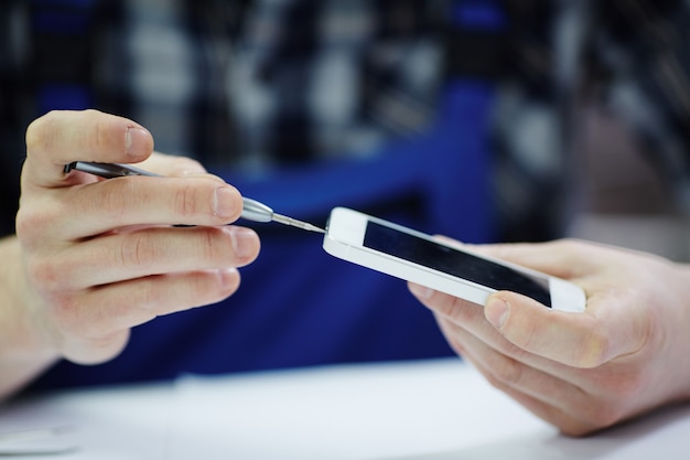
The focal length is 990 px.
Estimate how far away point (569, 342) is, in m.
0.40
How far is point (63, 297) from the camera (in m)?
0.46
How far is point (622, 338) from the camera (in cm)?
41.3
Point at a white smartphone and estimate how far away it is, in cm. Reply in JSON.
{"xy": [440, 263], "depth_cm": 42.6}
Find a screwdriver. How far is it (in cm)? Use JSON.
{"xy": [247, 203], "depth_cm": 42.6}
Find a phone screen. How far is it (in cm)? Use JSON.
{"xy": [454, 263], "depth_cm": 43.1}
